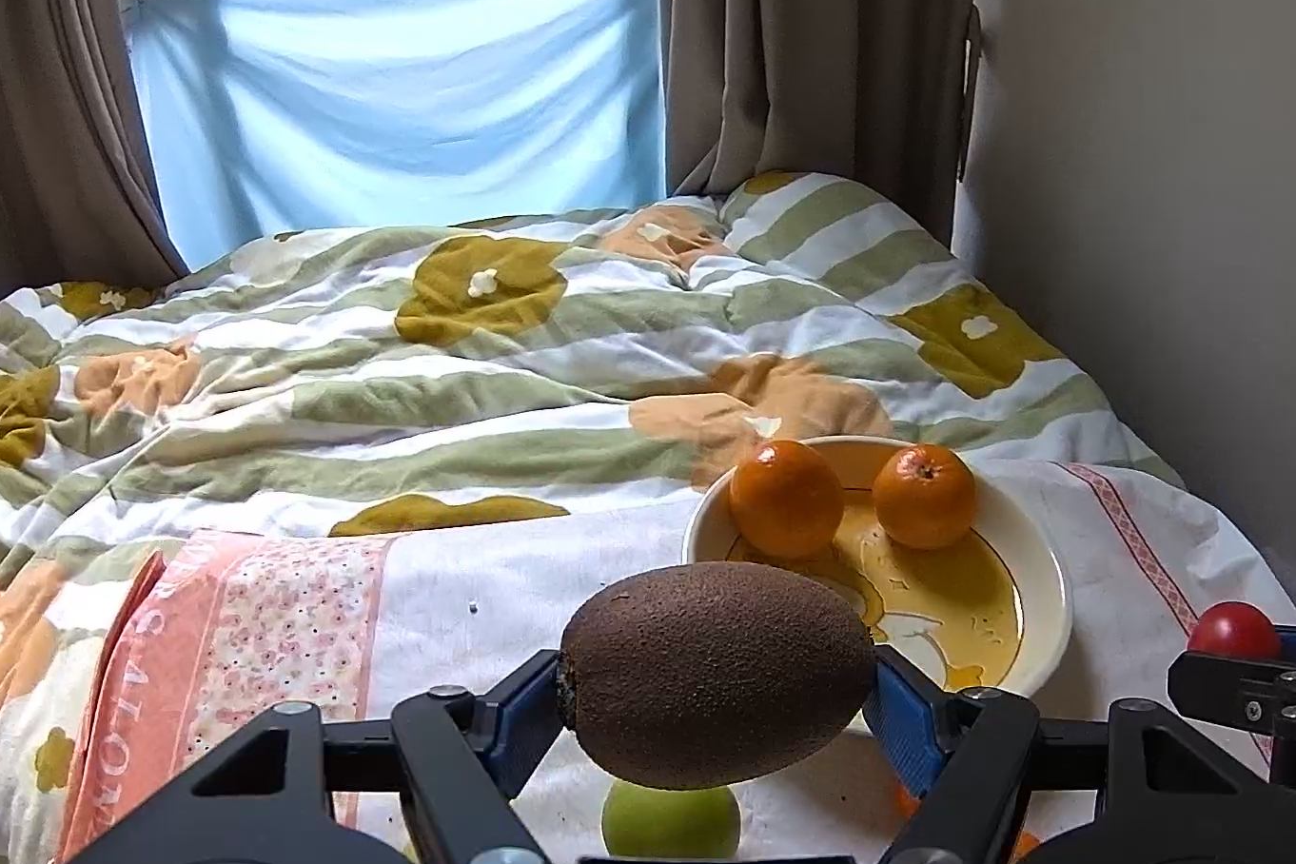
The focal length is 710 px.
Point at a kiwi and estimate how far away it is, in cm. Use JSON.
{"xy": [697, 676], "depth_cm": 12.4}
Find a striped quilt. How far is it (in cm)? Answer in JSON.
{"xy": [385, 380], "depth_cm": 80.7}
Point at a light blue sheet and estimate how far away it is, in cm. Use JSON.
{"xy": [491, 79], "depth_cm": 123.0}
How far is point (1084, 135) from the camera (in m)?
0.958
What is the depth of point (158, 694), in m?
0.295
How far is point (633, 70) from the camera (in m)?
1.287
